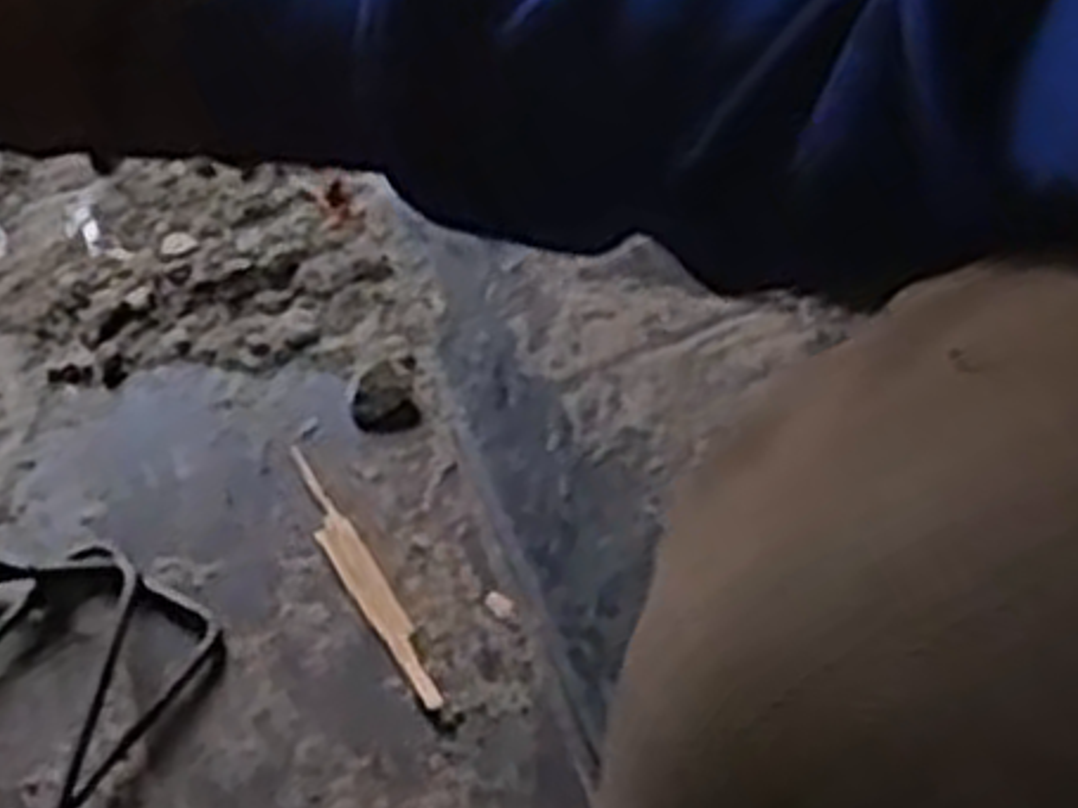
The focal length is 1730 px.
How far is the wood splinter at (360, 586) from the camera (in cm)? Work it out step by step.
Opposite edges: (289, 453), (448, 718)
Actual size ≈ 11.0 cm
Size in pixels = √((448 − 289)² + (718 − 453)²) = 309 px
Depth = focal length × actual size / size in pixels = 1730 × 11.0 / 309 = 61.6 cm
